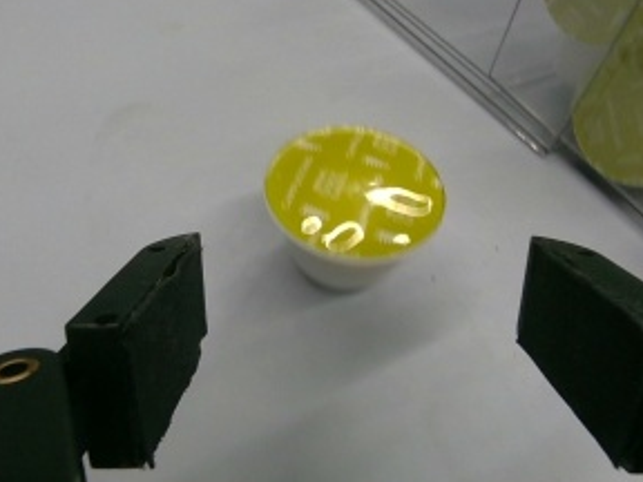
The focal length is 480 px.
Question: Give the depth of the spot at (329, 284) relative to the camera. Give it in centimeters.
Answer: The depth is 22.8 cm.

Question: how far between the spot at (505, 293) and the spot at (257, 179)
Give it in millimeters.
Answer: Roughly 147 mm in a straight line.

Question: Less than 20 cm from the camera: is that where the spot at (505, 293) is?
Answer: no

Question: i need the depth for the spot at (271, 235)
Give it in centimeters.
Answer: It's 25.0 cm away.

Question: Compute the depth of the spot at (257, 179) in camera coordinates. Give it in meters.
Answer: That's 0.276 m.

